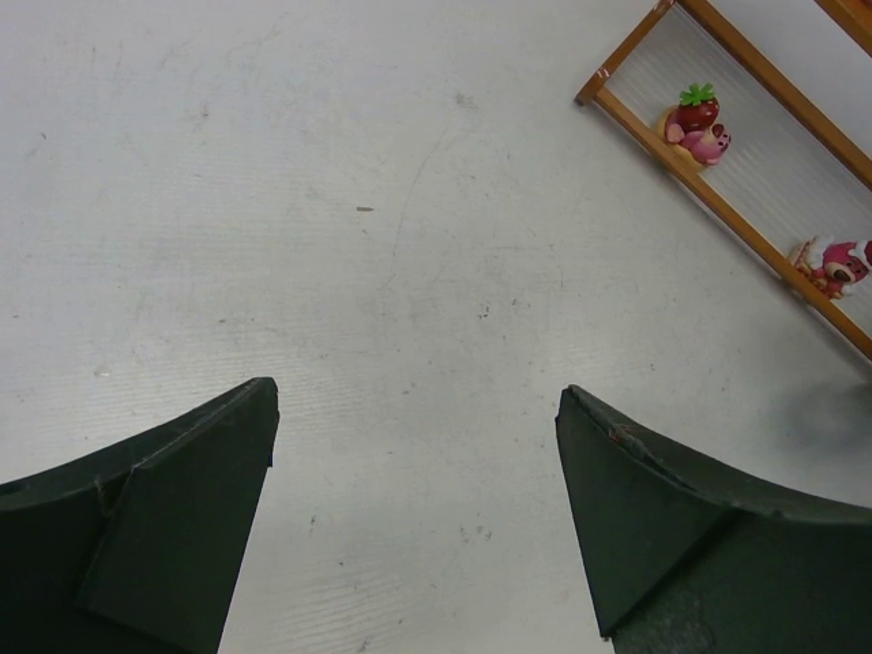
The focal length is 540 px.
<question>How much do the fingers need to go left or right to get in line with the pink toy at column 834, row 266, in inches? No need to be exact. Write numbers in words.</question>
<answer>right: thirteen inches</answer>
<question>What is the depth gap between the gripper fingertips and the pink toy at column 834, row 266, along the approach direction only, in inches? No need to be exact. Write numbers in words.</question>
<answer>ten inches</answer>
